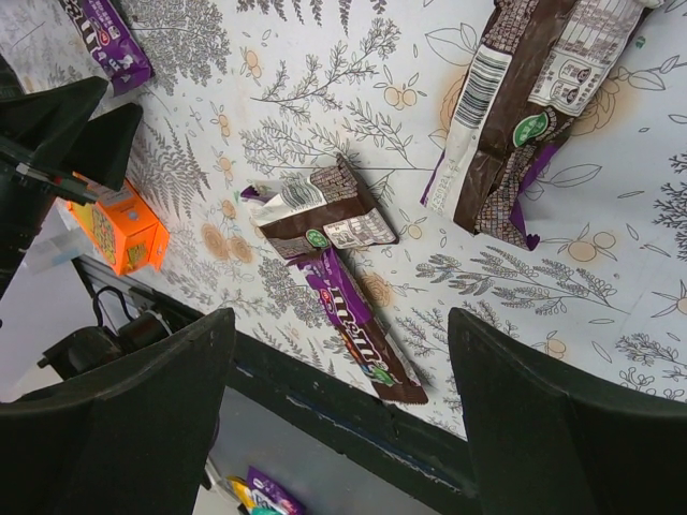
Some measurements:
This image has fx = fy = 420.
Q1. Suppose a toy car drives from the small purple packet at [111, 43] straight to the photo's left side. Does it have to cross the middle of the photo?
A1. no

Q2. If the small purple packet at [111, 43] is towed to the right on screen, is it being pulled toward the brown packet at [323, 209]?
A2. yes

